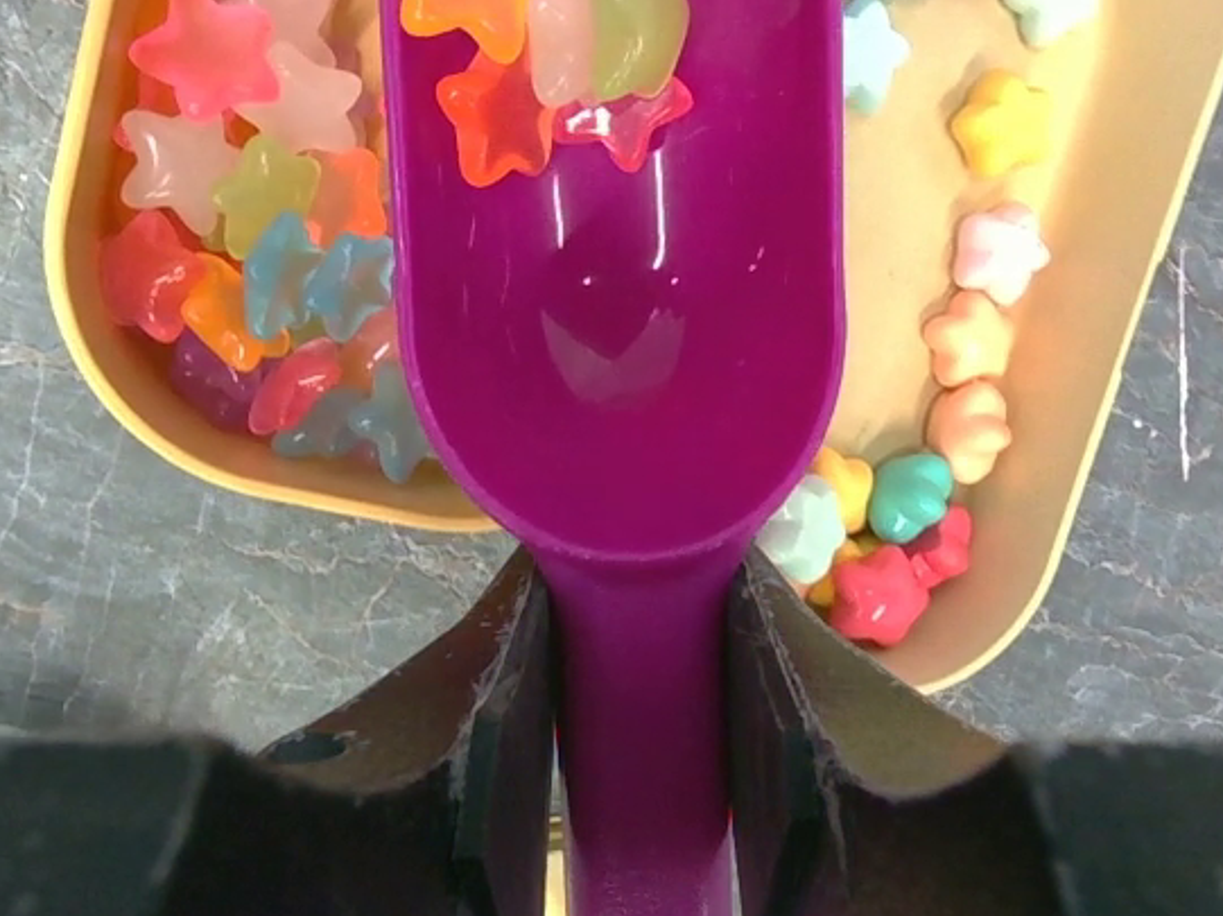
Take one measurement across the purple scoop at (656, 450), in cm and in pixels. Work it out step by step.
Physical span: about 5.0 cm
Edge pixels: (441, 458), (816, 445)
Span in pixels = sqrt((816 - 441)^2 + (458 - 445)^2) = 375 px
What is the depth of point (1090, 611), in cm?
28.6
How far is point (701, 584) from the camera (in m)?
0.124
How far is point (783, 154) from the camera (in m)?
0.137
